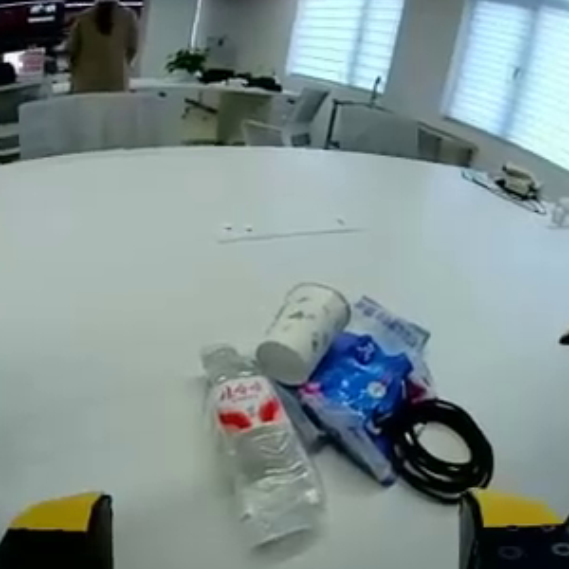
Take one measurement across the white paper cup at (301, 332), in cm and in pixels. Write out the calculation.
True size ≈ 5.1 cm
Edge pixels: (276, 318), (327, 347)
Size in the image = √((327 − 276)² + (347 − 318)²) = 59 px
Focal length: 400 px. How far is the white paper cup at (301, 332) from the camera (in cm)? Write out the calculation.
Distance = focal length × true size / size in the image = 400 × 5.1 / 59 = 34.6 cm
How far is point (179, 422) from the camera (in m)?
0.32
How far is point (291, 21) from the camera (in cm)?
382.4
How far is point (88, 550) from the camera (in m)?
0.07
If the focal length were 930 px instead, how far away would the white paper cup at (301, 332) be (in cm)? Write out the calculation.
Distance = focal length × true size / size in the image = 930 × 5.1 / 59 = 80.4 cm
